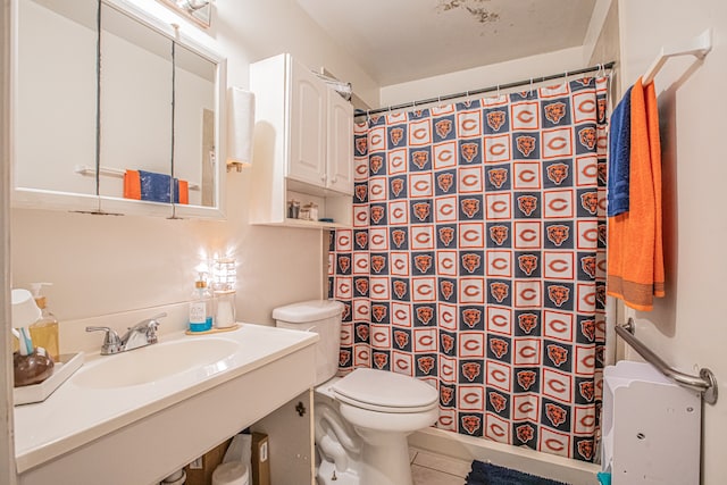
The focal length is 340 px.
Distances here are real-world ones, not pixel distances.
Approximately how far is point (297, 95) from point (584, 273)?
1527 millimetres

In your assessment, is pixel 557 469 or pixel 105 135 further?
pixel 557 469

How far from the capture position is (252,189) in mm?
1562

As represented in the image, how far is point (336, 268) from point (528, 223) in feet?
3.59

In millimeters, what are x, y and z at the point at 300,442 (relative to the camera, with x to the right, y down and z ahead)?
(-232, 734, 1252)

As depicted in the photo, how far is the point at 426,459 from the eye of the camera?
1.80m

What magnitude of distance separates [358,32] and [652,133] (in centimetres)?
176

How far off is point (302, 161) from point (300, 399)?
3.30 ft

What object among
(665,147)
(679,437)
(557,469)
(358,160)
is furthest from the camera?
(358,160)

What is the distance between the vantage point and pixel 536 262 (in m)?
1.65

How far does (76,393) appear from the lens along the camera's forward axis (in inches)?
28.6

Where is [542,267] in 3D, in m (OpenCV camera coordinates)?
(0.86, 0.12, 1.63)

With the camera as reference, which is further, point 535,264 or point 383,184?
point 383,184

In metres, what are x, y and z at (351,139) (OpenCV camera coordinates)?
(-0.07, -0.61, 2.00)

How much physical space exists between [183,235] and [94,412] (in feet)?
2.33

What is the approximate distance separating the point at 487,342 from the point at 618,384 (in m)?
0.86

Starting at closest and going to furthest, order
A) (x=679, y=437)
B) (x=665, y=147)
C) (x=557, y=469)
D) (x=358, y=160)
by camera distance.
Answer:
(x=679, y=437)
(x=665, y=147)
(x=557, y=469)
(x=358, y=160)

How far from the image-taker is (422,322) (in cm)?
189

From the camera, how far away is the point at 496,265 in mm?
1720

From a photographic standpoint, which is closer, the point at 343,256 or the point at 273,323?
the point at 273,323

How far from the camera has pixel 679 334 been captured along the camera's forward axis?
87 cm

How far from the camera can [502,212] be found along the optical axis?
171 cm

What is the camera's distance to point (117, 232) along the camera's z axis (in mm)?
1047
